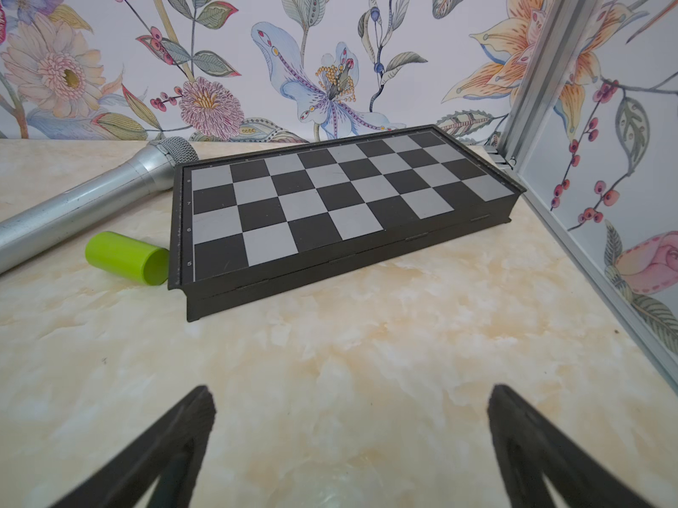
Query: Is it true that the green cylinder at <118, 255> is anywhere but the left half of the image?
a. no b. yes
Result: a
Query: Could the gripper sweep through the whole right half of the photo and hit the silver microphone?
a. no b. yes
Result: a
Query: If a tool sits on the left side of the silver microphone in the camera's view and pushes it sideways, will the silver microphone move away from the gripper?
a. yes b. no
Result: b
